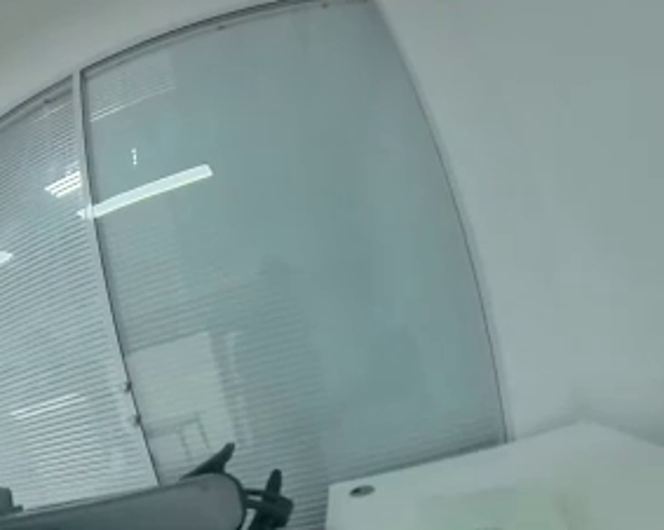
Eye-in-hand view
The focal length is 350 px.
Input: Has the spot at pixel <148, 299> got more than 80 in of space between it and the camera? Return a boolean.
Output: False
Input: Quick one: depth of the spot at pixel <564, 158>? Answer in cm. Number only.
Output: 99.3
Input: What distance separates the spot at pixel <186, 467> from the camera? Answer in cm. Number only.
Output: 84.6
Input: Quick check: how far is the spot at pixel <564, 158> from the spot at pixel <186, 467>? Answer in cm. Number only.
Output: 143.9
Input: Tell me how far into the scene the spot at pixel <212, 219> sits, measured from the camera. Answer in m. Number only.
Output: 1.012
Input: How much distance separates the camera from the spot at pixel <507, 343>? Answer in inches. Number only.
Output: 38.9
